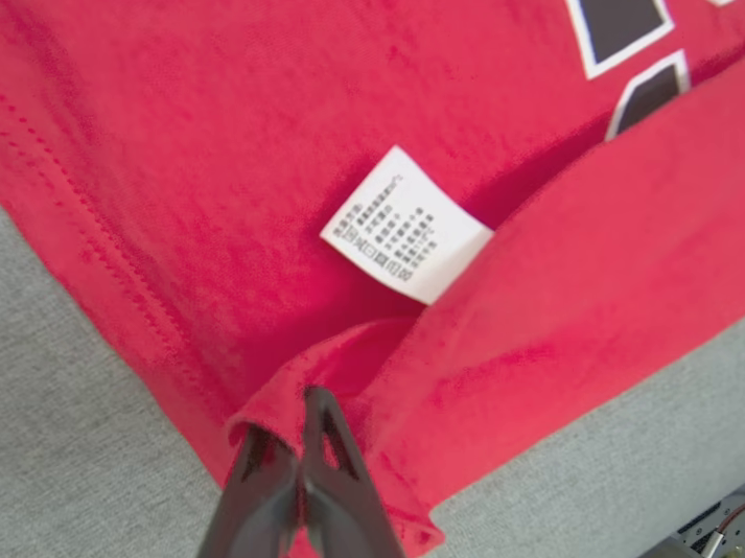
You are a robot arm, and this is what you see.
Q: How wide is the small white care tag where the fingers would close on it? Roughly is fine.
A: 3 cm
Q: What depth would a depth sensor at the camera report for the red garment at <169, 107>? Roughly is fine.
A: 11 cm
